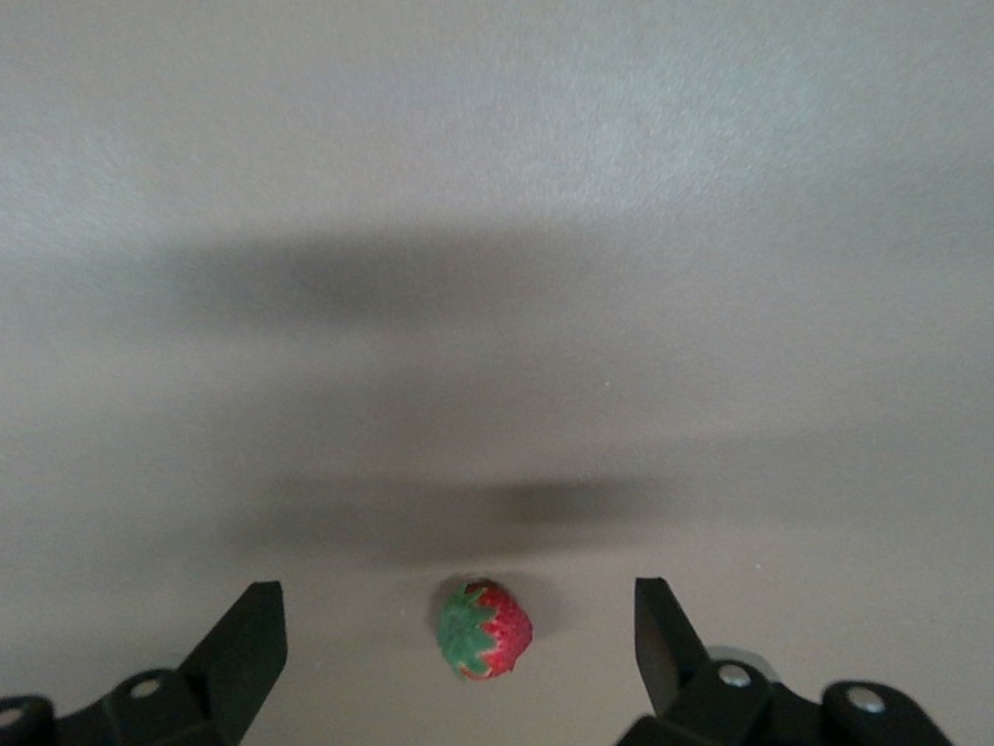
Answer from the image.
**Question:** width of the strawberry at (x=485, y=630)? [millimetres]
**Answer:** 32

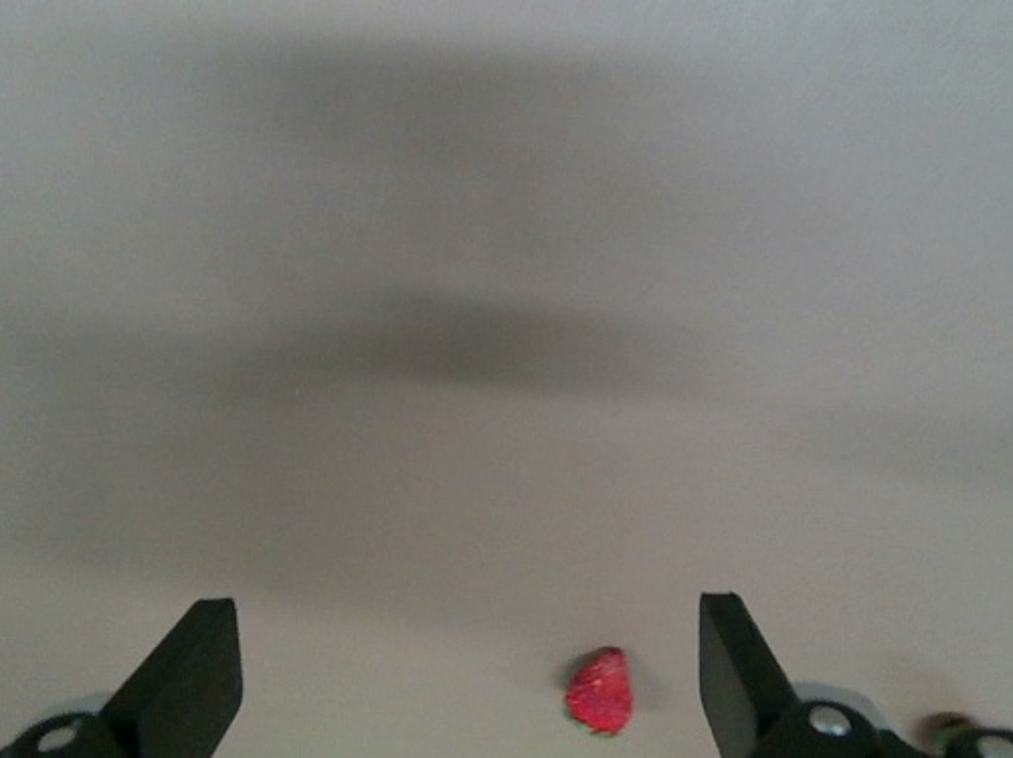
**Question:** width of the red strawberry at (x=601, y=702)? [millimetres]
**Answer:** 30

